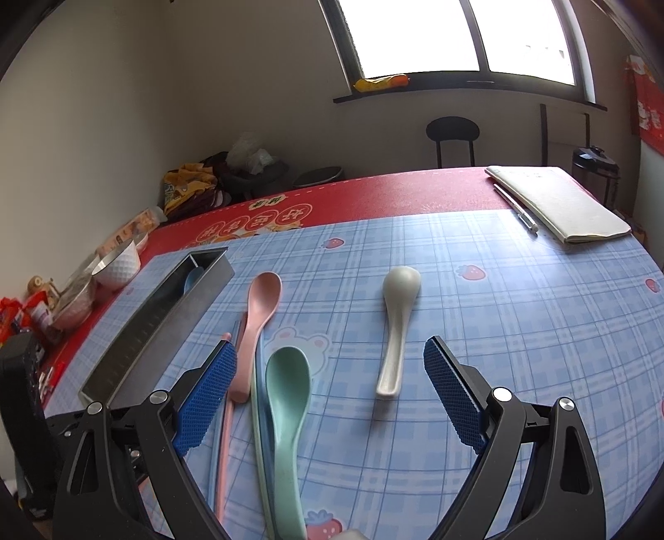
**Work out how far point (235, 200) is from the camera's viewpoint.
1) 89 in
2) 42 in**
2) 42 in

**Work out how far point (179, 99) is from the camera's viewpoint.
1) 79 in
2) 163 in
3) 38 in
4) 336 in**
3) 38 in

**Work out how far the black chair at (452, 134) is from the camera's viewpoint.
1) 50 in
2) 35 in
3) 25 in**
2) 35 in

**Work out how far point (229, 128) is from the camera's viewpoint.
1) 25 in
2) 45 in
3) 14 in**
2) 45 in

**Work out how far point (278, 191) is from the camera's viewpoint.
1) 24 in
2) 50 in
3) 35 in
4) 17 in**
2) 50 in

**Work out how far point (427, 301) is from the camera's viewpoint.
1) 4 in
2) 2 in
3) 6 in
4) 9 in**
4) 9 in

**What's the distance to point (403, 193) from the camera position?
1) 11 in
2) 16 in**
2) 16 in

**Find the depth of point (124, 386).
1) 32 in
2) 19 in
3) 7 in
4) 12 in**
3) 7 in

